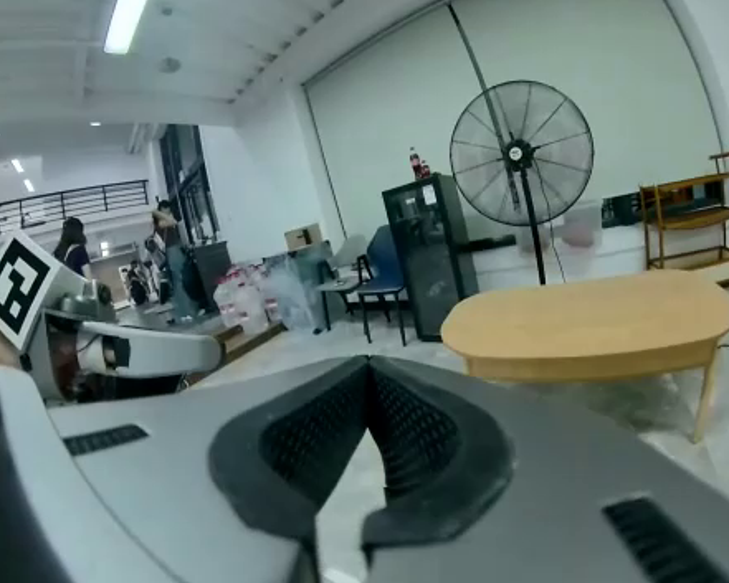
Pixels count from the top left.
Does the camera see point (x=395, y=98) at a greater distance than point (x=220, y=86)?
1) No
2) Yes
Answer:
1)
Can you see whether point (x=185, y=258) or point (x=505, y=141) is farther from the camera?
1) point (x=505, y=141)
2) point (x=185, y=258)
Answer:
2)
Along the optical axis, what's the offset from point (x=460, y=291) to point (x=157, y=180)?
1) 0.72 metres
2) 1.28 metres
3) 2.27 metres
4) 4.03 metres
Answer:
4)
Depth of point (x=599, y=260) from the viewer?
1) 1.26 metres
2) 2.07 metres
3) 3.41 metres
Answer:
1)
